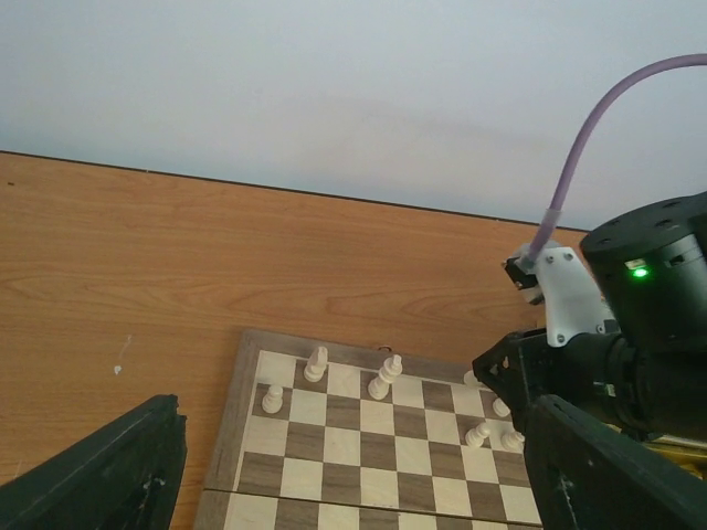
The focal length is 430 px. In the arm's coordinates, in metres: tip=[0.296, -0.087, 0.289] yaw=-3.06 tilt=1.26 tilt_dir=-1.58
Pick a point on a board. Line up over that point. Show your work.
Board: pixel (345, 457)
Going straight down, the gripper lands: below the image
Gap right in the image ≈ 0.063 m
Gap up in the image ≈ 0.100 m
Image right, in the arm's axes = (cos(yaw), sin(yaw)) = (cos(-3.06), sin(-3.06)) = (-0.997, -0.082)
Image up, in the arm's axes = (-sin(yaw), cos(yaw)) = (0.082, -0.997)
Move = gap right × image right + gap up × image up = 0.063 × (-0.997, -0.082) + 0.100 × (0.082, -0.997) = (-0.055, -0.105) m
Goal = tip + move = (0.296, -0.087) + (-0.055, -0.105) = (0.241, -0.192) m
Distance to move = √((-0.055)² + (-0.105)²) = 0.119 m
Lined up before moving (within 0.02 m)? 0.119 ≥ 0.02, so no
